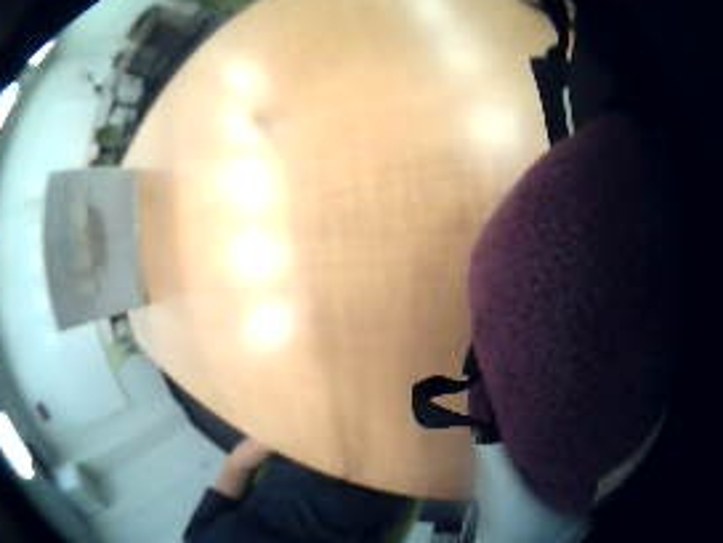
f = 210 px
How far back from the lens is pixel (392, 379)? 0.124 m
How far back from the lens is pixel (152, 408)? 1.510 m
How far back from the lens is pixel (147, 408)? 1.439 m
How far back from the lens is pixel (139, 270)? 0.182 m
